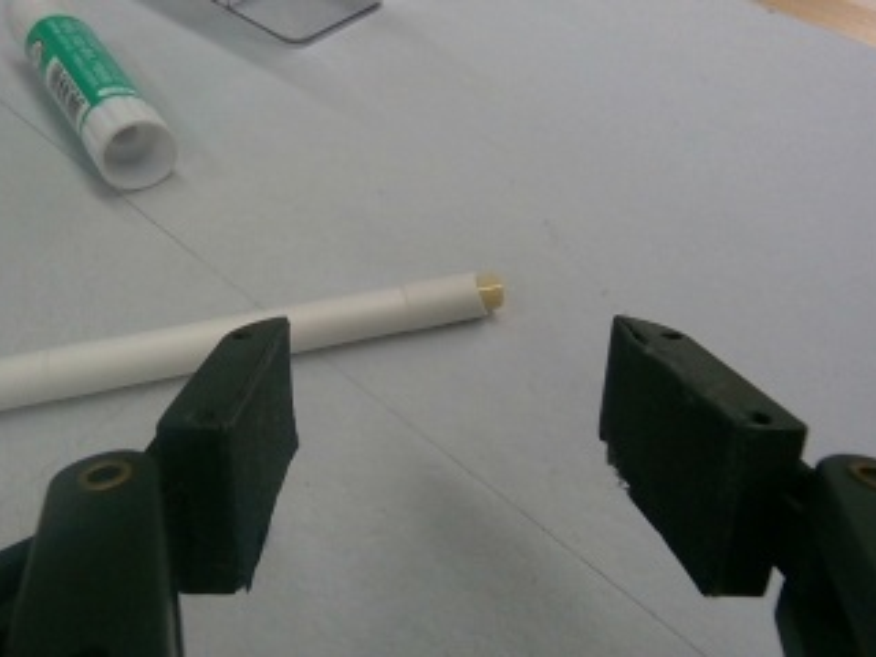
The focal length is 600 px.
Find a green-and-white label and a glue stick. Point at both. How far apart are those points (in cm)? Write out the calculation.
Green-and-white label: pixel (83, 75), depth ≈ 18.8 cm
Glue stick: pixel (130, 143), depth ≈ 18.1 cm
Gap in the image plane ≈ 3.0 cm
Depth gap = 18.8 - 18.1 = 0.7 cm
Total distance = √(gap in the image plane² + depth gap²) = √(3.0² + 0.7²) = 3.1 cm
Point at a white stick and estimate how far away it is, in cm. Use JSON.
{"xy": [23, 379], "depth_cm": 14.0}
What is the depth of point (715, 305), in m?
0.182
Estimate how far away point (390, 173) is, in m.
0.207
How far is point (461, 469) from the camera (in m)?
0.146
